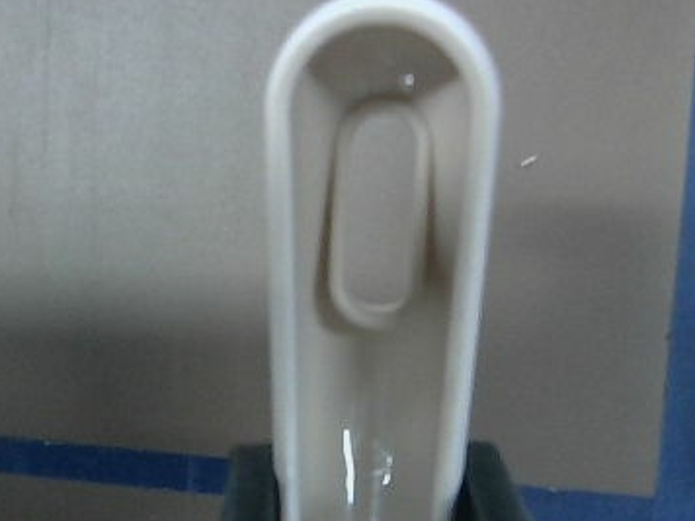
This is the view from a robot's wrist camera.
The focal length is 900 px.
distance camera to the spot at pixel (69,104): 232 millimetres
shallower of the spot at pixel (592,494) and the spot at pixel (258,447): the spot at pixel (258,447)
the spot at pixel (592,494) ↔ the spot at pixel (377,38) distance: 123 millimetres
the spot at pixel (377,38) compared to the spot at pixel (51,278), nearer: the spot at pixel (377,38)
